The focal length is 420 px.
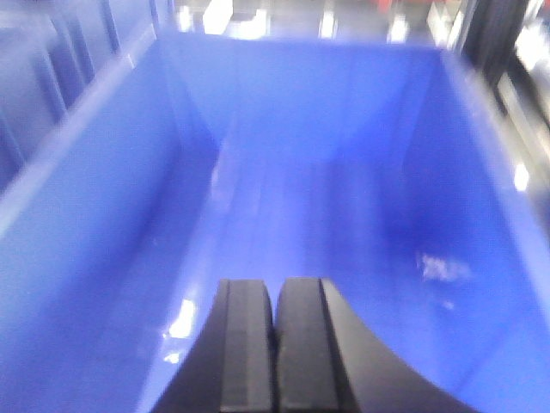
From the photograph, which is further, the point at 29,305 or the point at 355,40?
the point at 355,40

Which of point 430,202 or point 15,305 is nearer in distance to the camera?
point 15,305

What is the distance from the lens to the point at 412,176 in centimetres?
52.8

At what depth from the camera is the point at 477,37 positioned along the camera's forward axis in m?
0.798

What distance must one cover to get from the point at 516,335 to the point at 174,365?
0.269 metres

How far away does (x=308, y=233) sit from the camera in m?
0.492

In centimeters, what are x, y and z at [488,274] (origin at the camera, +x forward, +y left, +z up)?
(30.8, -15.4, -5.9)

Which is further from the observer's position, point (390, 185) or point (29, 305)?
point (390, 185)

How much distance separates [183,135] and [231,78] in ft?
0.354

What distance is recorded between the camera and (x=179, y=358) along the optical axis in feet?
1.244

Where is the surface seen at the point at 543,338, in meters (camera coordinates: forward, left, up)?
(0.236, -0.149, -0.081)

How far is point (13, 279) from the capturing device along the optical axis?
0.279 meters

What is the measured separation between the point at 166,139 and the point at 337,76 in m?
0.226

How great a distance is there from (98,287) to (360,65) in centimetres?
37.3

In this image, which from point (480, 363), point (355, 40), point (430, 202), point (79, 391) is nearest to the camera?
point (480, 363)

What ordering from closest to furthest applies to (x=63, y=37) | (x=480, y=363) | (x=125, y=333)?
(x=480, y=363)
(x=125, y=333)
(x=63, y=37)

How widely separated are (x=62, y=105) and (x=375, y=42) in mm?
396

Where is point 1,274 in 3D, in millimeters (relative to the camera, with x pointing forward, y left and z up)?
(268, 171, -51)

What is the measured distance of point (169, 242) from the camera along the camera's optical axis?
47.8 centimetres

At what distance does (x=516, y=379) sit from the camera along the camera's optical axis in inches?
10.16

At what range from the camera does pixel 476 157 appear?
350mm

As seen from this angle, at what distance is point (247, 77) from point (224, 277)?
248mm

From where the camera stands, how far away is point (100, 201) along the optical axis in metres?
0.384
